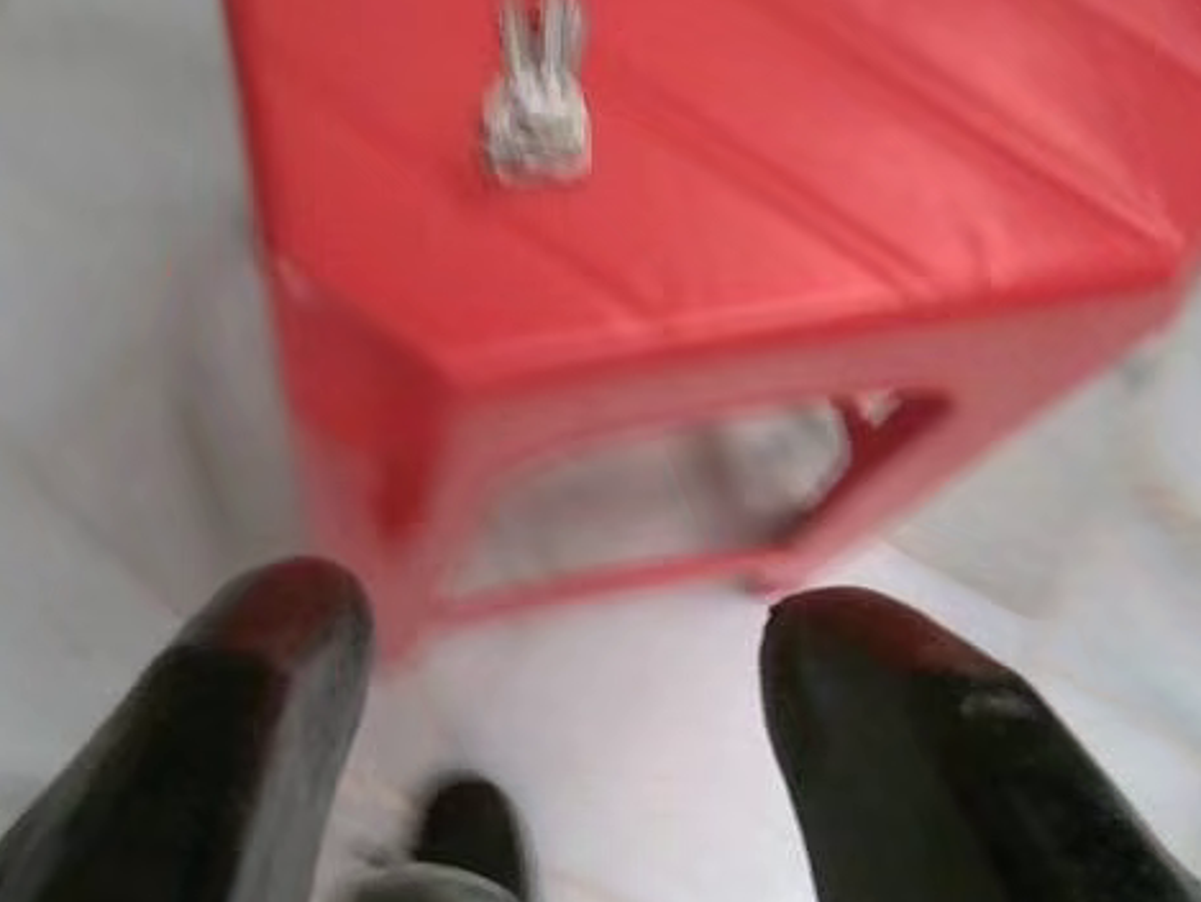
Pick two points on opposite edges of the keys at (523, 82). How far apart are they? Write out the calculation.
True size ≈ 2.2 cm
Opposite edges: (490, 82), (582, 82)
Size in pixels = 582 - 490 = 92 px
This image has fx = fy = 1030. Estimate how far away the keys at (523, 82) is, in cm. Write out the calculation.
Distance from the camera = focal length × true size / size in pixels = 1030 × 2.2 / 92 = 24.6 cm
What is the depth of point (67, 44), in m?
0.84
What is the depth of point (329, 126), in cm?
24.2
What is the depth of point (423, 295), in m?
0.24
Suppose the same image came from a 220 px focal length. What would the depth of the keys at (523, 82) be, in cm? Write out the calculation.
Distance from the camera = focal length × true size / size in pixels = 220 × 2.2 / 92 = 5.3 cm
